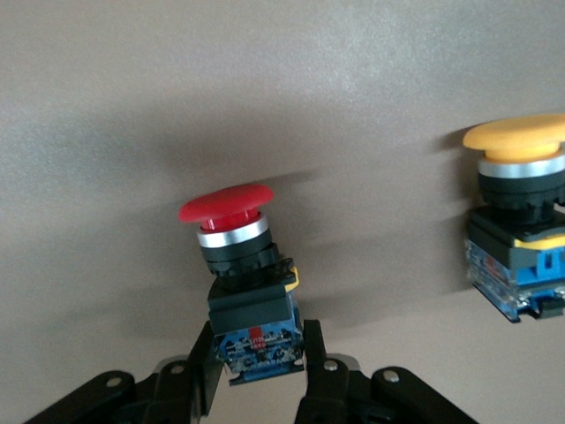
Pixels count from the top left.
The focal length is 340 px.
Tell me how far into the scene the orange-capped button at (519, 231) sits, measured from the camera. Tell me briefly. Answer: Around 12.7 cm.
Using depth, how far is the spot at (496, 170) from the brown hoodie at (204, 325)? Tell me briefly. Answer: I can't tell, because I don't see any brown hoodie.
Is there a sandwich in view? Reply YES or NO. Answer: NO.
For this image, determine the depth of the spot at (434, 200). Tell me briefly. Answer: 15.6 cm from the camera.
